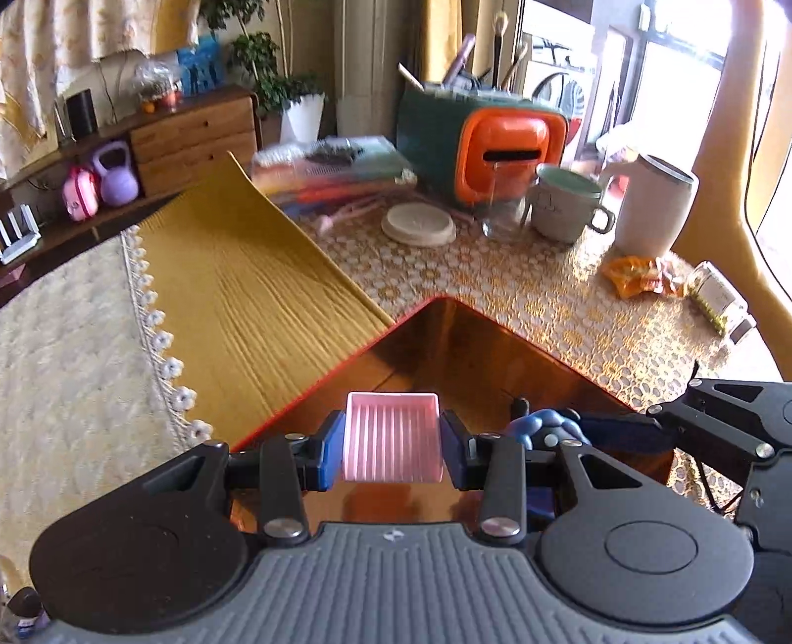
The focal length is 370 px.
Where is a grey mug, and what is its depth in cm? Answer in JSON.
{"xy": [564, 203], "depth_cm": 37.0}
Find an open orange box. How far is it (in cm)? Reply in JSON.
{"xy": [494, 342], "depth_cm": 22.7}
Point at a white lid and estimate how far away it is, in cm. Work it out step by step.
Pixel: (420, 224)
Endpoints: (380, 222), (455, 226)
Apparent span = √((455 - 380)² + (226 - 222)²) = 75 px
Physical span ≈ 8.3 cm
Distance from the camera = focal length · physical span / apparent span = 370 · 8.3 / 75 = 40.9 cm
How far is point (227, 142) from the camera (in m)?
1.229
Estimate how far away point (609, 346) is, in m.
0.297
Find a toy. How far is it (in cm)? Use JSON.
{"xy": [539, 425], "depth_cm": 15.1}
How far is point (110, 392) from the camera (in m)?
0.233
